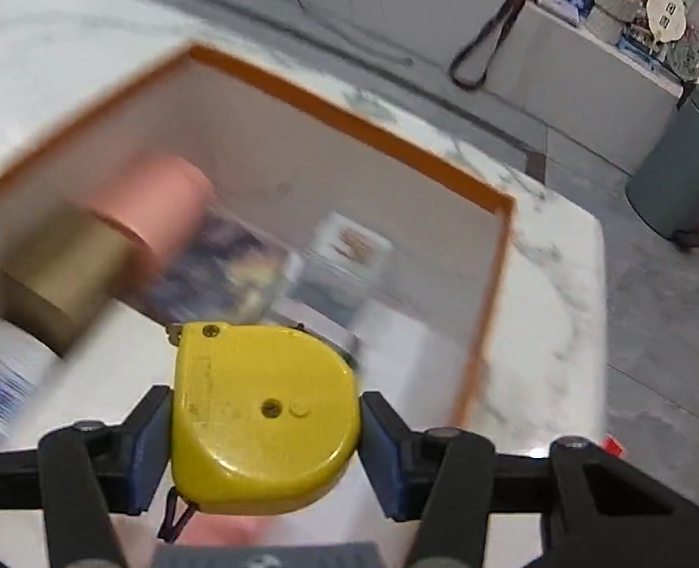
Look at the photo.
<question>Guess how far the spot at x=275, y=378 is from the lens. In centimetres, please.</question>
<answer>14.1 cm</answer>
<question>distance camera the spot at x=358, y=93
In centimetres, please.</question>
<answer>58.2 cm</answer>
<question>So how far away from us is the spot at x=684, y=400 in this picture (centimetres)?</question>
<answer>111.9 cm</answer>
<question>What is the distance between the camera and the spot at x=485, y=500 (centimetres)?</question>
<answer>7.8 cm</answer>
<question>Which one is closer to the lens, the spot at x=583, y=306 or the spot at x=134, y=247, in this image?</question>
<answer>The spot at x=134, y=247</answer>
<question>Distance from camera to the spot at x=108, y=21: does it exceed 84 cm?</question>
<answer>No</answer>
